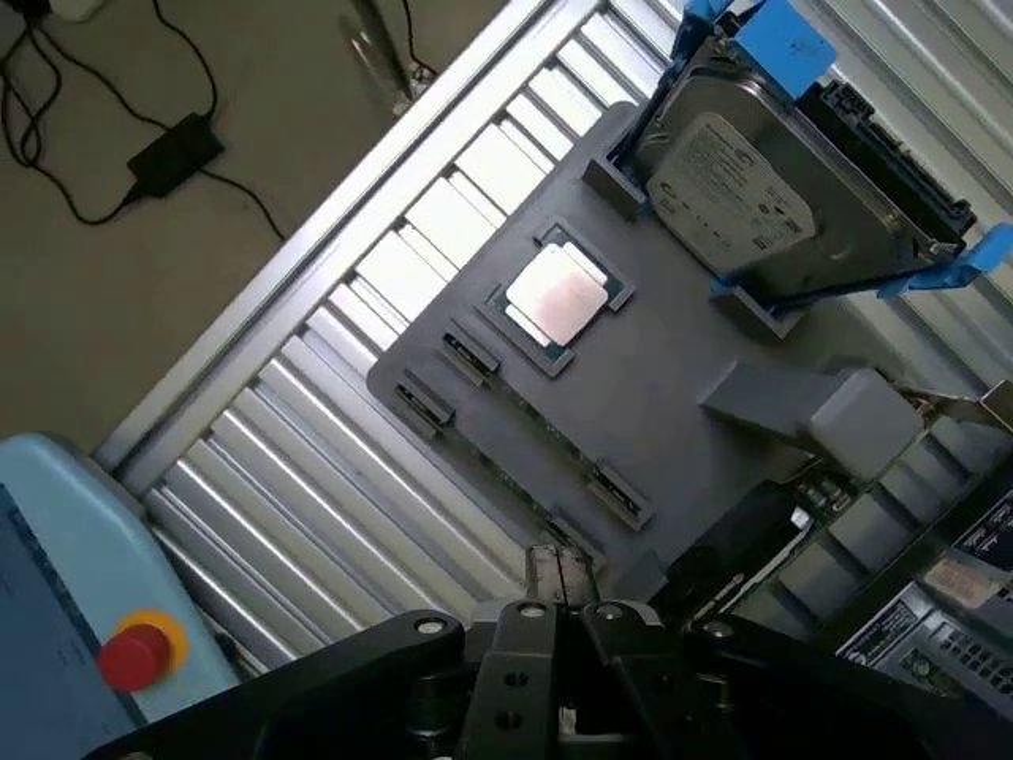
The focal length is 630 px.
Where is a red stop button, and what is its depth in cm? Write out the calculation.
Location: (135, 657)
Edge pixels: (113, 636), (157, 680)
Size in the image = √((157 − 113)² + (680 − 636)²) = 62 px
Actual size ≈ 3.0 cm
Depth = focal length × actual size ÷ size in the image = 630 × 3.0 ÷ 62 = 30.5 cm
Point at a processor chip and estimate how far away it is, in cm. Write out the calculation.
Location: (557, 292)
Edge pixels: (530, 321), (590, 262)
Size in the image = √((590 − 530)² + (321 − 262)²) = 84 px
Actual size ≈ 4.3 cm
Depth = focal length × actual size ÷ size in the image = 630 × 4.3 ÷ 84 = 32.2 cm
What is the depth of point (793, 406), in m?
0.23
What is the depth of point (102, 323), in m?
1.20
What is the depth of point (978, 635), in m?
0.29
